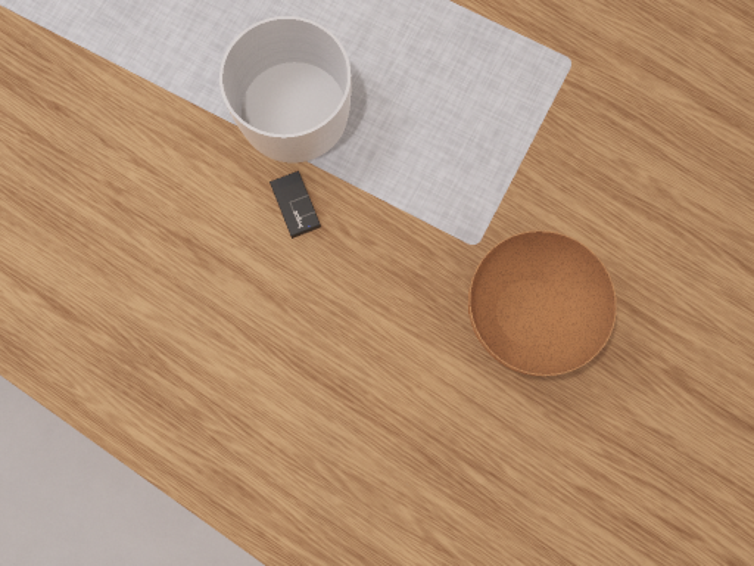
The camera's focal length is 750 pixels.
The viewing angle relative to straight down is 12°.
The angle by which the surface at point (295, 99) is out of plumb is 90°.
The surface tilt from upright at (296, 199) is 90°.
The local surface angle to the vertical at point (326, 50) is 3°.
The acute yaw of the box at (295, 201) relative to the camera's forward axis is 23°.
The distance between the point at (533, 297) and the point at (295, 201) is 240 millimetres.
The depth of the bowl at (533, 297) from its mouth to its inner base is 55 millimetres.
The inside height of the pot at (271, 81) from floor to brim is 71 millimetres.
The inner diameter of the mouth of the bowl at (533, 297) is 123 millimetres.
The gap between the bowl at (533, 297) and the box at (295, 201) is 152 millimetres.
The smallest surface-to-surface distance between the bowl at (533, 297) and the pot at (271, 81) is 178 millimetres.
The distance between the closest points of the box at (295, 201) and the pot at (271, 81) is 10 millimetres.
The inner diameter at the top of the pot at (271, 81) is 110 millimetres.
